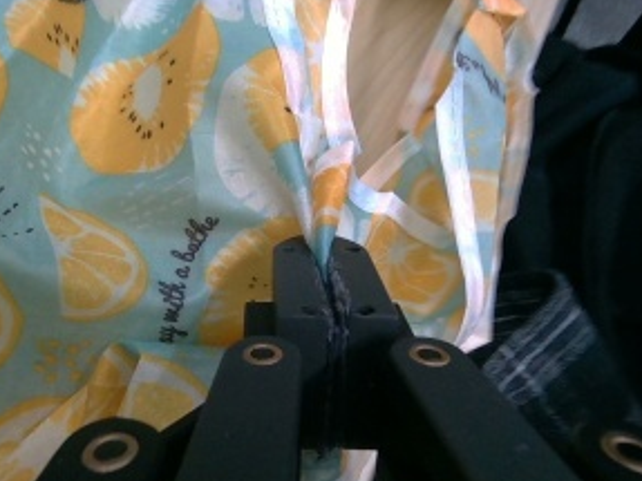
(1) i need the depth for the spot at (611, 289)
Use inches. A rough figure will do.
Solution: The depth is 10in.
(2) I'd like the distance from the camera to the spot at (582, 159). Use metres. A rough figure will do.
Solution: About 0.30m from the camera.
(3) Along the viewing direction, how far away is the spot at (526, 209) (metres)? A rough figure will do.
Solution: About 0.27m from the camera.
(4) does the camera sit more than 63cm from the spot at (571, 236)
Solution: no
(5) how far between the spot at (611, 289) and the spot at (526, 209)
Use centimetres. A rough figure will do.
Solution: Just about 6cm.
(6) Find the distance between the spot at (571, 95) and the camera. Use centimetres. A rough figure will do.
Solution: Roughly 33cm from the viewpoint.
